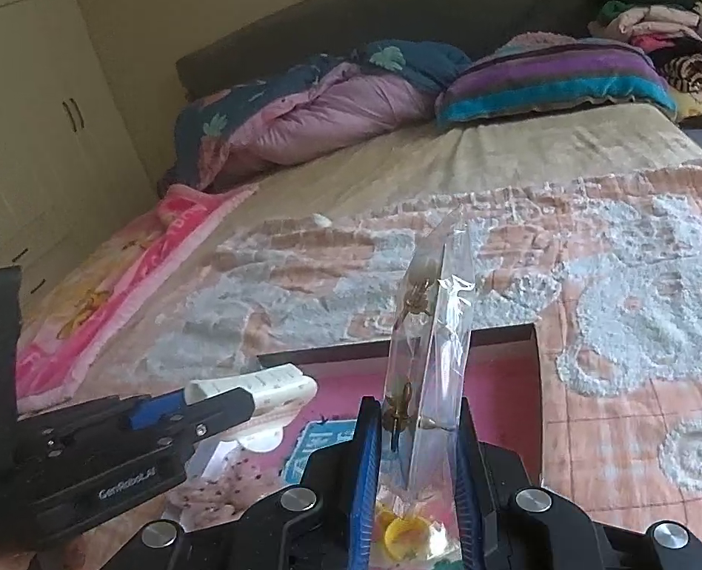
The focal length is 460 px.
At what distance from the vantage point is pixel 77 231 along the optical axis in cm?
238.8

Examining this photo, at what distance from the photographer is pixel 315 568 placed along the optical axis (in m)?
0.07

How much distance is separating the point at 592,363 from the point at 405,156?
0.84 metres

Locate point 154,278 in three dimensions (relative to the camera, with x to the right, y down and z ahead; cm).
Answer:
(-44.9, -1.7, 96.8)

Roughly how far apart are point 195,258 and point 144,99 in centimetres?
217.6

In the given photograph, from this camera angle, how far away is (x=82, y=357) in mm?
763

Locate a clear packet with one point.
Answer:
[437, 348]

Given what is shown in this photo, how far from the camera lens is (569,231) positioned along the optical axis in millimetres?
545

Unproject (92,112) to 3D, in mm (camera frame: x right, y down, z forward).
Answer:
(-1725, -1118, 2473)

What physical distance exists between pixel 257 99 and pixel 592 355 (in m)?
1.32

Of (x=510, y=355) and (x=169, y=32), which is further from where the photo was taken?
(x=169, y=32)

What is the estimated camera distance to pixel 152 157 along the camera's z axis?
279.9 cm

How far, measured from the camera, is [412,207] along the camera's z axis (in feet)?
2.48

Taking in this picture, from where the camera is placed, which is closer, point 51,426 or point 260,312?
point 51,426

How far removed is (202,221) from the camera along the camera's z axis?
46.54 inches

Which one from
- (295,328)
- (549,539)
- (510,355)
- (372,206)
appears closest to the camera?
(549,539)

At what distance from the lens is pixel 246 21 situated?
214.0 centimetres

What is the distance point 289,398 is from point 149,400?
0.265 feet
